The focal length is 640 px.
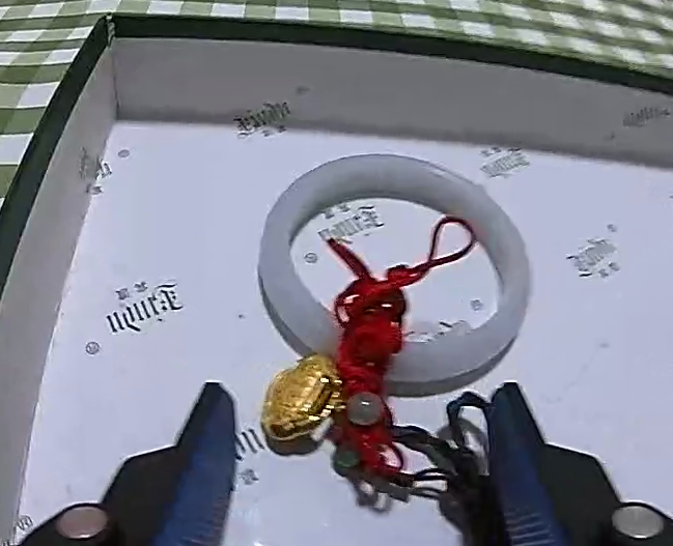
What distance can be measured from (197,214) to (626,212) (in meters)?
0.132

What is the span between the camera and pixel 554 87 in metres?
0.187

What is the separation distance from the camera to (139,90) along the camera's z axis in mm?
181

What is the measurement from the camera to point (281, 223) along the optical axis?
0.160 m

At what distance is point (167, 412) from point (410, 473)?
0.053 m

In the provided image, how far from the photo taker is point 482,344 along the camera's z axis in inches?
5.81

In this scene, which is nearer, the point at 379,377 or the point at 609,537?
the point at 609,537

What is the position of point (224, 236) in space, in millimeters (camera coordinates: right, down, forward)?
(-29, -9, 165)

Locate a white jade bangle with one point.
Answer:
[289, 236]

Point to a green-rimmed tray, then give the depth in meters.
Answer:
(20, 236), 0.123 meters

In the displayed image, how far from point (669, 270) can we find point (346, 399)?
0.115m

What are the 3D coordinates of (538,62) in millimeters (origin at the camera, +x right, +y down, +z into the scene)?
(62, -65, 183)

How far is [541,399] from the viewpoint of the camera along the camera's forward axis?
14.6 cm

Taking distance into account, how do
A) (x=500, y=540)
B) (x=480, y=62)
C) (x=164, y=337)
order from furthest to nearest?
(x=480, y=62) > (x=164, y=337) > (x=500, y=540)

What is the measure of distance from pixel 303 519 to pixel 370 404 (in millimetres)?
28

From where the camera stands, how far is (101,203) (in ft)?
0.544

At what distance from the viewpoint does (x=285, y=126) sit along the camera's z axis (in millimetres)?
193

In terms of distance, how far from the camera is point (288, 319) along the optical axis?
14.6 centimetres

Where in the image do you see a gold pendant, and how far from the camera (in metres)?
(306, 396), 0.131 metres
